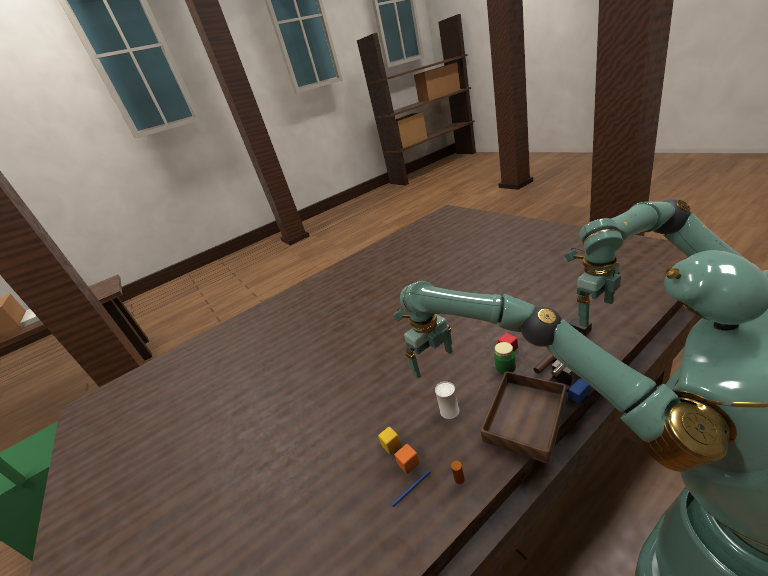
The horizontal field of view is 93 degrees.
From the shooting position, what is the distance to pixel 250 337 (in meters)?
1.802

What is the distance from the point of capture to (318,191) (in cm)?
624.0

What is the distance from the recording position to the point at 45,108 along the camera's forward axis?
4.092 meters

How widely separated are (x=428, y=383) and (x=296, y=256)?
3733mm

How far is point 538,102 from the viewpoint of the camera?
18.519ft

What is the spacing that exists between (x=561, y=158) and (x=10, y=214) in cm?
603.3

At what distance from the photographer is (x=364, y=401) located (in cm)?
126.7

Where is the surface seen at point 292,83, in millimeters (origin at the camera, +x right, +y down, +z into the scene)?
(-1315, -2938, 5270)

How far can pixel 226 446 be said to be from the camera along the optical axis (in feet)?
4.084

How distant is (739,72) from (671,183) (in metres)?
1.320

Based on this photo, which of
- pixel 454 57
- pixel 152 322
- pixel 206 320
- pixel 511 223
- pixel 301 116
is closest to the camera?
pixel 511 223

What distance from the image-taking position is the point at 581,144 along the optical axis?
543.3 centimetres

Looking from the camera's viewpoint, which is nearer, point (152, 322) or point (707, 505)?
point (707, 505)

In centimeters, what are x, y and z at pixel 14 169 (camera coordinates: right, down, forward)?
(-411.9, -132.1, 408.9)

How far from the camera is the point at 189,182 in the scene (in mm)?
5103

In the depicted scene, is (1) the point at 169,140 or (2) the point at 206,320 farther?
(1) the point at 169,140

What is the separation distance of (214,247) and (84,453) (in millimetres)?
4269

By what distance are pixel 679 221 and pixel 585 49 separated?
17.189ft

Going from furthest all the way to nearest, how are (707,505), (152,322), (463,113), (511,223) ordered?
(463,113), (152,322), (511,223), (707,505)

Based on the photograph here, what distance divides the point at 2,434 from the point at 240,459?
321.9 cm

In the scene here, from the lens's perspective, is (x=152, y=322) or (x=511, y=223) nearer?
(x=511, y=223)

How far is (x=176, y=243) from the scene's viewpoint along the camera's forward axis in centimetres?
522.7

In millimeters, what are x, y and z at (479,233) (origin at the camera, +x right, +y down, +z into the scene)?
(566, -323, 2172)
